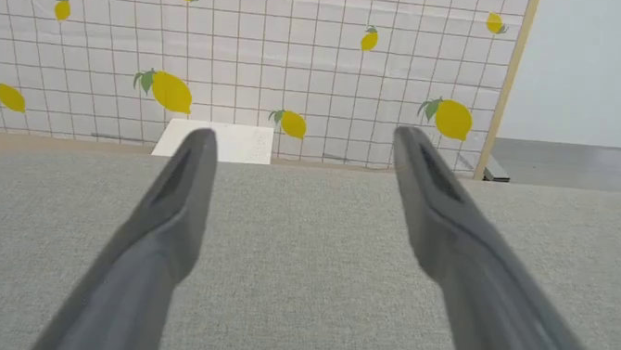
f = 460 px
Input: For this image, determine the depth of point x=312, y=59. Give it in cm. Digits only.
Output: 87.7
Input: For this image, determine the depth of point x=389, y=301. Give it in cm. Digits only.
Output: 31.4
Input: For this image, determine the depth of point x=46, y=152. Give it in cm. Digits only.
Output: 43.9
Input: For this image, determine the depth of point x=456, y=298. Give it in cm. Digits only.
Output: 8.1
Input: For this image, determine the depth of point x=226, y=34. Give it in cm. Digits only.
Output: 84.2
